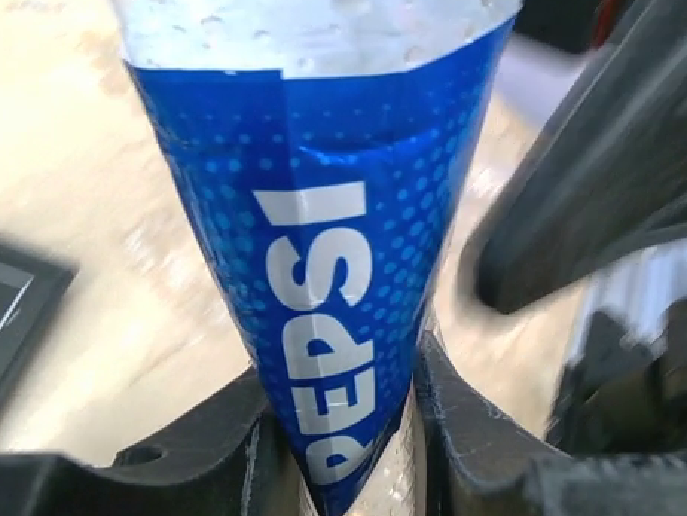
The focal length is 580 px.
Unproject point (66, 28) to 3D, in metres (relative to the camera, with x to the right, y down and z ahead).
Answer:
(-0.178, -0.148, 0.383)

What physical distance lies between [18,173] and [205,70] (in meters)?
0.32

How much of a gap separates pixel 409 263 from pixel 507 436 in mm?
29

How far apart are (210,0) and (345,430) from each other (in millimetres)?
65

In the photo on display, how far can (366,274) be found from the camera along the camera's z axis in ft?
0.23

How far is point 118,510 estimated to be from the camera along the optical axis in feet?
0.15

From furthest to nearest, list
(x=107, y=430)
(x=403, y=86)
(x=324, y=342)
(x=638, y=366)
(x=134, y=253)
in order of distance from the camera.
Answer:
(x=638, y=366)
(x=134, y=253)
(x=107, y=430)
(x=324, y=342)
(x=403, y=86)

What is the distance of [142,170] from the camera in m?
0.36

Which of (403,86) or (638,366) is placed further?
(638,366)

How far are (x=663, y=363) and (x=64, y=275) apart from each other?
0.34 metres

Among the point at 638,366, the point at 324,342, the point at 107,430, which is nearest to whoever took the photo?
the point at 324,342

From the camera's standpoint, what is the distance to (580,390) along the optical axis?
0.42 meters

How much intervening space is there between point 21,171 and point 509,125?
421 millimetres

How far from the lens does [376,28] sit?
0.175 feet

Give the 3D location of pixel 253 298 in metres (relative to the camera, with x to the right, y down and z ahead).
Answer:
(-0.011, 0.005, 0.072)

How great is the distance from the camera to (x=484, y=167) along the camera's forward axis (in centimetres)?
50.8

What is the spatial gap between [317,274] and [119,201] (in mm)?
303

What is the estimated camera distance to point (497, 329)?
0.42 metres

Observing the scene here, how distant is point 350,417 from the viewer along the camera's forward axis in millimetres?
89

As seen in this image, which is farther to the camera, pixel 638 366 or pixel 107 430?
pixel 638 366

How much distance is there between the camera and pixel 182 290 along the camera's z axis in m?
0.33

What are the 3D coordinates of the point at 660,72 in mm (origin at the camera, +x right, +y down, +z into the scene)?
(37, -22, 64)
